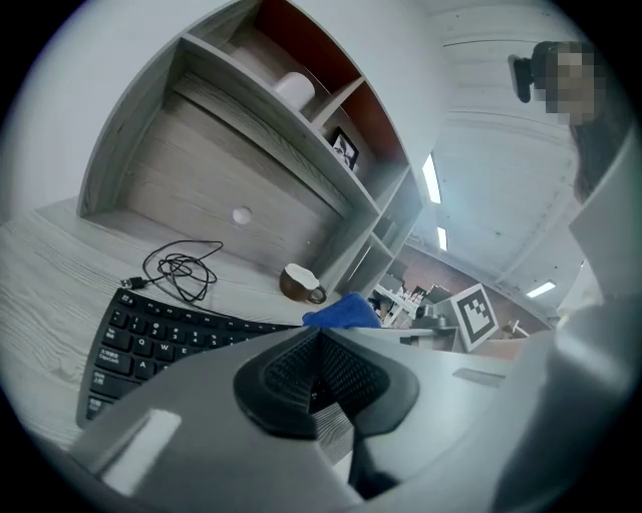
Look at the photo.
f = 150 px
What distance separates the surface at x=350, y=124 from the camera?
39.5 centimeters.
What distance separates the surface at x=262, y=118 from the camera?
25.9 centimeters.
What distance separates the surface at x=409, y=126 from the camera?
55.6 centimeters.
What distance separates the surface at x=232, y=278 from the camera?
29.3 centimeters.
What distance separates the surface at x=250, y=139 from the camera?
28.7 centimeters.
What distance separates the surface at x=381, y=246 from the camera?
55.1 centimeters.
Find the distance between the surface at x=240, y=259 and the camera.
39.7 centimeters.
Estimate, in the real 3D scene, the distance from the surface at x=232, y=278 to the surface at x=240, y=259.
11.7 centimeters.
